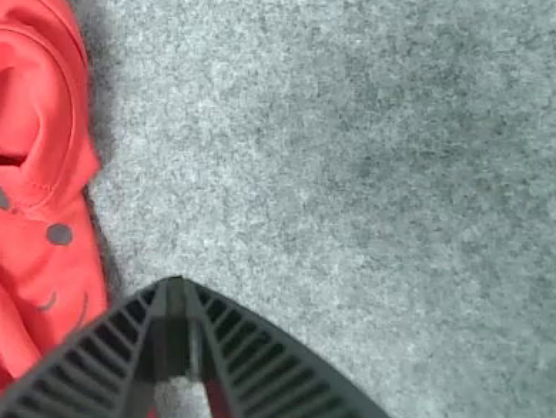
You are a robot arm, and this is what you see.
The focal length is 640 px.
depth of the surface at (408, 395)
0.227 metres
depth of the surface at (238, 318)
0.117 metres
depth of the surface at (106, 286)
0.240 metres
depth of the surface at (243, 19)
0.239 metres
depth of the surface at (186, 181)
0.239 metres
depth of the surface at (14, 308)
0.218 metres
